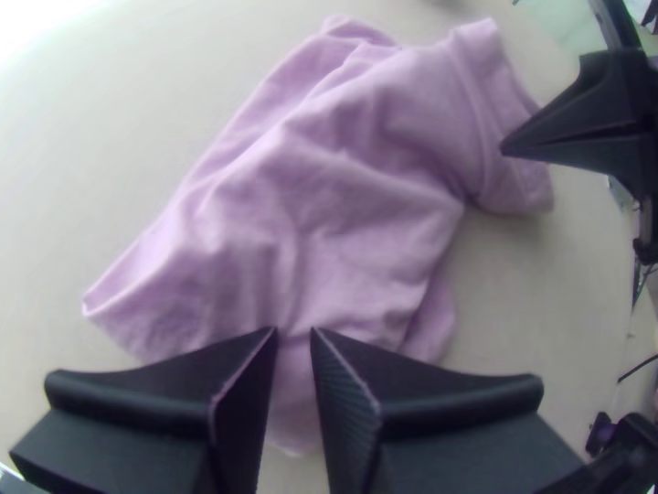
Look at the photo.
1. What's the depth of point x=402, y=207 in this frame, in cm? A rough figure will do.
13
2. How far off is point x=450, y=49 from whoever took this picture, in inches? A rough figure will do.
5
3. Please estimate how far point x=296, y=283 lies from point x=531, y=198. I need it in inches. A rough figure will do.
7
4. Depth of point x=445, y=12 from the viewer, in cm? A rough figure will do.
27
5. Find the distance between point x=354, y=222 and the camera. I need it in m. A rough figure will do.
0.13
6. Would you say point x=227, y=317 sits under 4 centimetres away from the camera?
no
